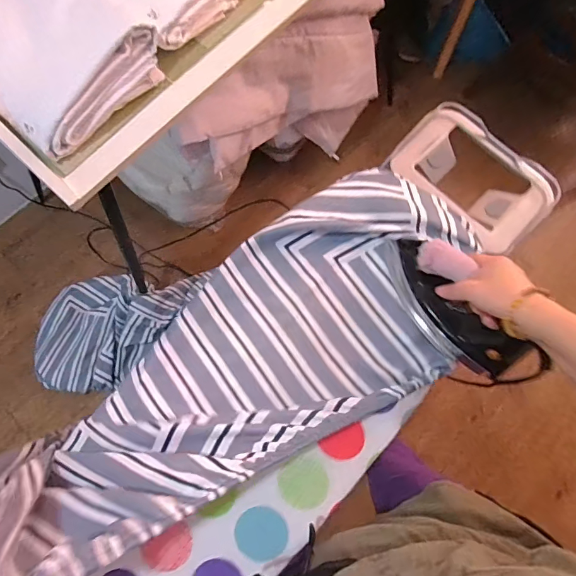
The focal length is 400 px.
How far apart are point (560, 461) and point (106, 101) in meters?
1.39

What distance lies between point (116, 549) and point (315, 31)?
1.00 m

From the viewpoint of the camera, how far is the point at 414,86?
163.4 cm

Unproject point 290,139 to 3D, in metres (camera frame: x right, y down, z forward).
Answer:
(0.002, -0.446, 1.202)

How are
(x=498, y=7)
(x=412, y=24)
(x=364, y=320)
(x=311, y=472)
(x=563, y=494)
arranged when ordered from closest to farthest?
(x=311, y=472) → (x=364, y=320) → (x=563, y=494) → (x=498, y=7) → (x=412, y=24)

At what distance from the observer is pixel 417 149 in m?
0.70

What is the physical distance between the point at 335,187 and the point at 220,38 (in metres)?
0.30

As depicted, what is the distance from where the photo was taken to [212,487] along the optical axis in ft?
1.31

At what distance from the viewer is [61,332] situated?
44.87 inches

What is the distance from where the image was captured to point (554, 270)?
5.243 feet

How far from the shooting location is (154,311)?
1.11 metres

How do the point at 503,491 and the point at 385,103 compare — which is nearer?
the point at 503,491

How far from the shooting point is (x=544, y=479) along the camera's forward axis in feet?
3.96

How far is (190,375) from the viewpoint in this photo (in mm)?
548

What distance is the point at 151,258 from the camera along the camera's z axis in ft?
4.29

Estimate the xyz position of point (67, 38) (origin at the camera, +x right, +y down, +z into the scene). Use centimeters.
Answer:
(-30.6, -34.6, 52.2)

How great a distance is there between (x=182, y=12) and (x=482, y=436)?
4.219 feet

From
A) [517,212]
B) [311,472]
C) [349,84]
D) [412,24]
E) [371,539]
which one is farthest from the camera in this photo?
[412,24]

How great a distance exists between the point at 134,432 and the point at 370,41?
1.07 m

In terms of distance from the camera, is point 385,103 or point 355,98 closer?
point 355,98

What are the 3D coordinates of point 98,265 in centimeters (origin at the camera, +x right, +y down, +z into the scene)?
(-62.7, -7.2, 126.9)

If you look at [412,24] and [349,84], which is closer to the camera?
[349,84]

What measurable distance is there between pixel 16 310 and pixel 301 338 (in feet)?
3.42
